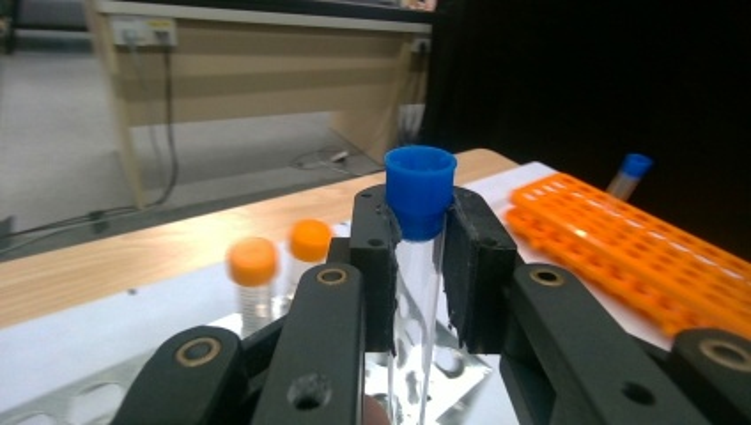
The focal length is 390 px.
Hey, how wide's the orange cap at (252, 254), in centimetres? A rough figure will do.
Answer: 2 centimetres
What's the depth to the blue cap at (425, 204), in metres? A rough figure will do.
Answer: 0.10 metres
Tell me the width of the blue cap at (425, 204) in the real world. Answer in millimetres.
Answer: 17 millimetres
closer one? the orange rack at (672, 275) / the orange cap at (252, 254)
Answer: the orange cap
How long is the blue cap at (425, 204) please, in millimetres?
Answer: 26 millimetres
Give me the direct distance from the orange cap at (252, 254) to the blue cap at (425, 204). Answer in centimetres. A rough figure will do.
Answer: 10 centimetres
